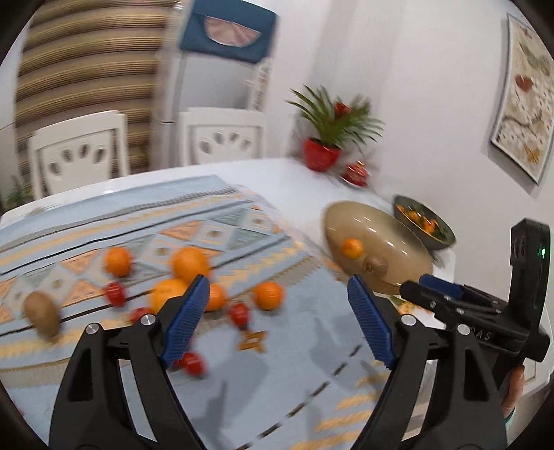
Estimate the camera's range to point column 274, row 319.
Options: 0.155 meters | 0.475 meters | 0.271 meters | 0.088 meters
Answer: 0.271 meters
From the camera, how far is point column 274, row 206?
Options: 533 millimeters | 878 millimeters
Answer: 533 millimeters
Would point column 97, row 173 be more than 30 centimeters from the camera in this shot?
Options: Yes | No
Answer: Yes
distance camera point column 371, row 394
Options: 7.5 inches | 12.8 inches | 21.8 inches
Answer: 7.5 inches
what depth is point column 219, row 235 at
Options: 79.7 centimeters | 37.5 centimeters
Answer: 37.5 centimeters
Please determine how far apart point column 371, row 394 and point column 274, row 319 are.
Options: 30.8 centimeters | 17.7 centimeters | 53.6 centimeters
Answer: 17.7 centimeters
